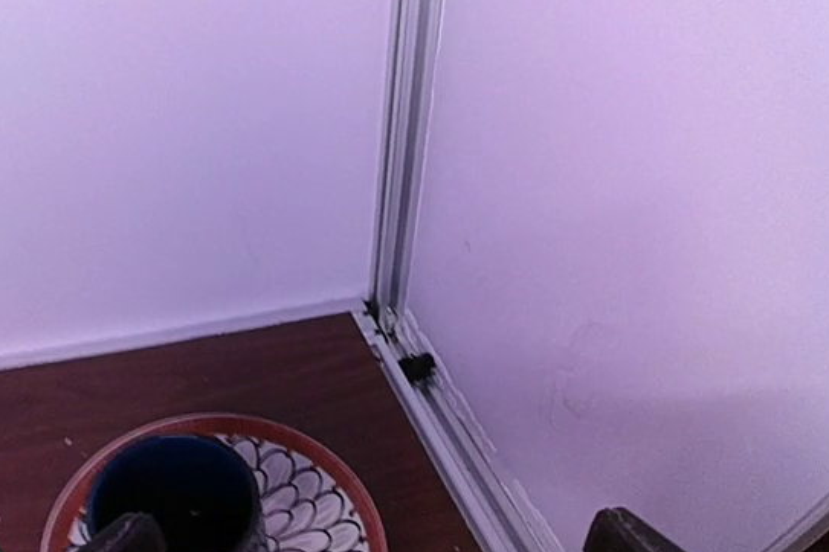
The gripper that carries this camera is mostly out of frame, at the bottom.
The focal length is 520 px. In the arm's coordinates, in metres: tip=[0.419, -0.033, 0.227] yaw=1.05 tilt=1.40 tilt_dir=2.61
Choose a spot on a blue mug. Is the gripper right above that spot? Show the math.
Blue mug: at (188, 482)
Going straight down, the gripper lands: below the picture
Error right in the picture ~ -0.098 m
Error up in the picture ~ 0.112 m
Picture right, in the arm's axes = (cos(yaw), sin(yaw)) = (cos(1.05), sin(1.05)) = (0.498, 0.867)
Picture up, in the arm's axes = (-sin(yaw), cos(yaw)) = (-0.867, 0.498)
Move = error right * picture right + error up * picture up = -0.098 * (0.498, 0.867) + 0.112 * (-0.867, 0.498) = (-0.146, -0.029) m
Goal = tip + move = (0.419, -0.033) + (-0.146, -0.029) = (0.273, -0.062) m
Length of the move = sqrt((-0.146)**2 + (-0.029)**2) = 0.149 m
Lined up (within 0.02 m)? 0.149 >= 0.02, so no
